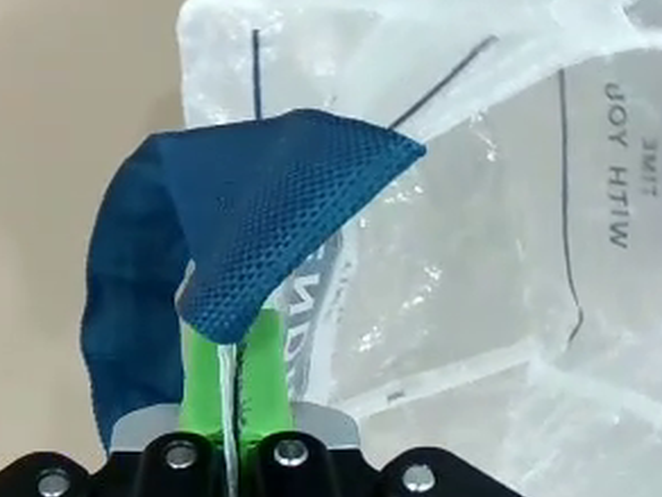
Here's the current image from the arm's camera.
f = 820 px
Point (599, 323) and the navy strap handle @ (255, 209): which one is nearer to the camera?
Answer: the navy strap handle @ (255, 209)
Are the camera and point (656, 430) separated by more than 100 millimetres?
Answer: yep
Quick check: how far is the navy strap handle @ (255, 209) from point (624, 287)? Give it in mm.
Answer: 276 millimetres
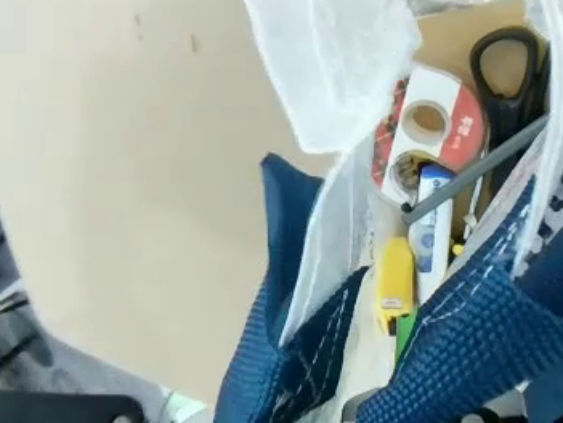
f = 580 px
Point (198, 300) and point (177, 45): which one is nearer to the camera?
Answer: point (177, 45)
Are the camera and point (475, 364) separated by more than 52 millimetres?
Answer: yep
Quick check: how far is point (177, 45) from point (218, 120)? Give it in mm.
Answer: 66 millimetres
